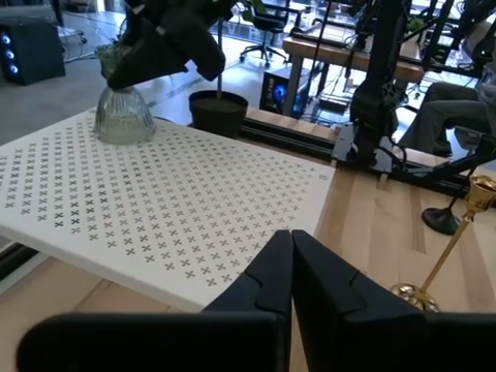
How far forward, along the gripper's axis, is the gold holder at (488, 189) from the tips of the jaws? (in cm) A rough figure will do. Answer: Around 21 cm forward.
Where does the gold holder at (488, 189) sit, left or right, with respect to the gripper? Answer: From what I can see, right.
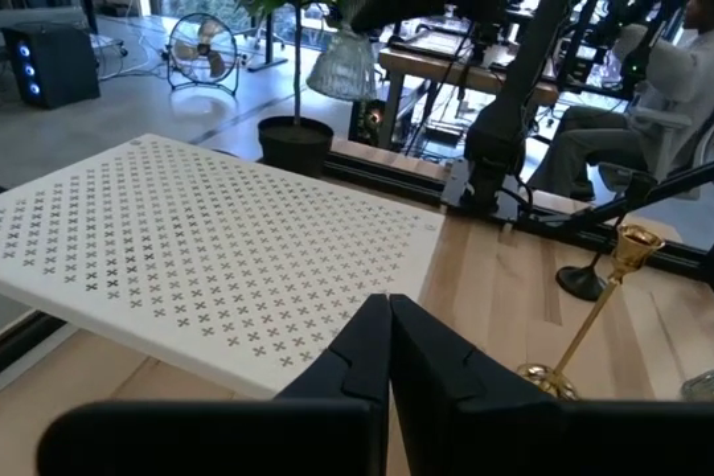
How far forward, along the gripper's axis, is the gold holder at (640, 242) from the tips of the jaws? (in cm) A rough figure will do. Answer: Around 21 cm forward.
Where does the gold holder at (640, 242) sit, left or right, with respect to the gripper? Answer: From what I can see, right.
